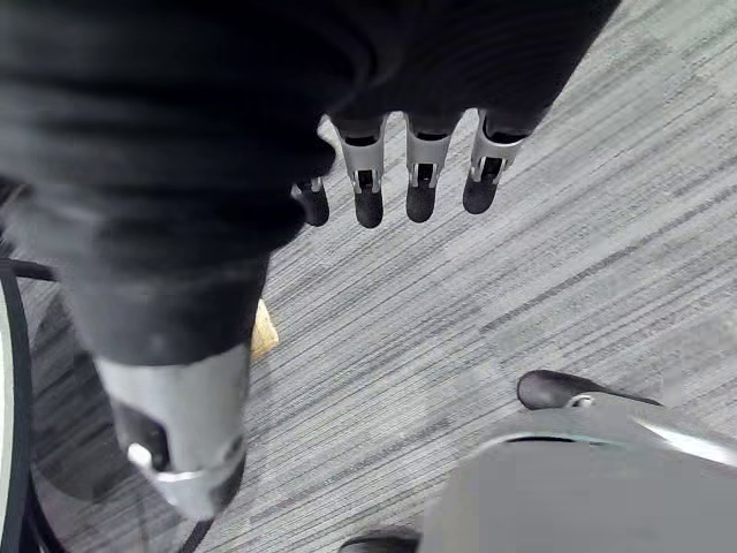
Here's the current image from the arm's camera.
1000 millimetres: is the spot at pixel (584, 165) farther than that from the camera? No.
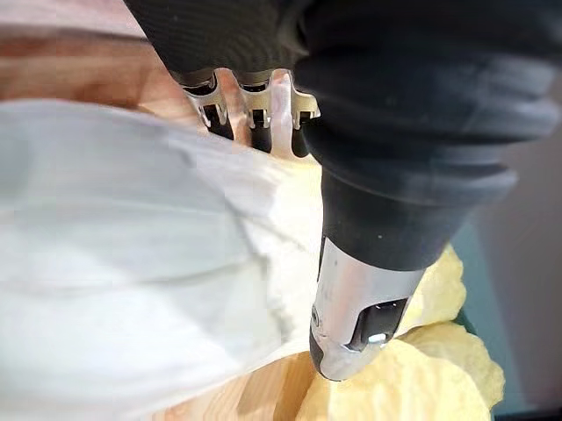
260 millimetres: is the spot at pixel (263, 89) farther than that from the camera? No.
